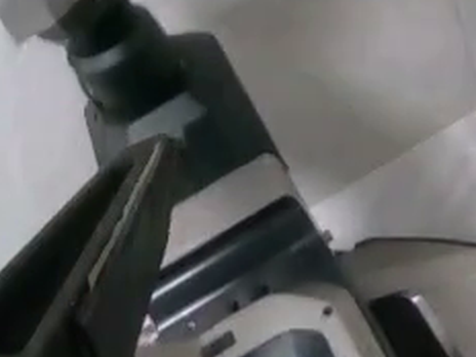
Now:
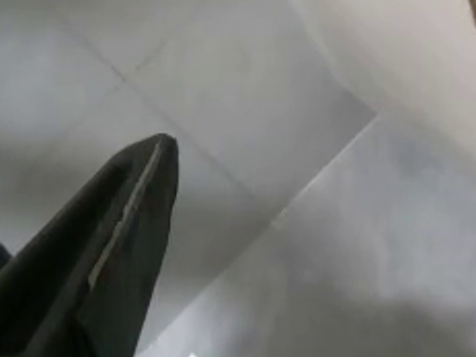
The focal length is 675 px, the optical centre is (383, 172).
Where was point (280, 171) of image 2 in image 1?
out of view
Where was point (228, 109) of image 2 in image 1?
out of view
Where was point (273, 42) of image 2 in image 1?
out of view
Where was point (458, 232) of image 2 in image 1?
out of view
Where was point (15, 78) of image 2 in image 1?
out of view
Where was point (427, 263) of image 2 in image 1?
out of view
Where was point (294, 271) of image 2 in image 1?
out of view
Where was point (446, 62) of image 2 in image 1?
out of view
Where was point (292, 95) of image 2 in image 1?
out of view
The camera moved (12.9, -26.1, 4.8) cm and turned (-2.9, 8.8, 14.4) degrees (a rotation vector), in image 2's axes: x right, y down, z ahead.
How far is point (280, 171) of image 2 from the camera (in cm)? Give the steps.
Match in image 1: out of view, so can't triangulate
Depth by eye: about 102.6 cm
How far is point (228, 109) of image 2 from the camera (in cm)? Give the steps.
Match in image 1: out of view, so can't triangulate
Depth by eye: about 88.6 cm
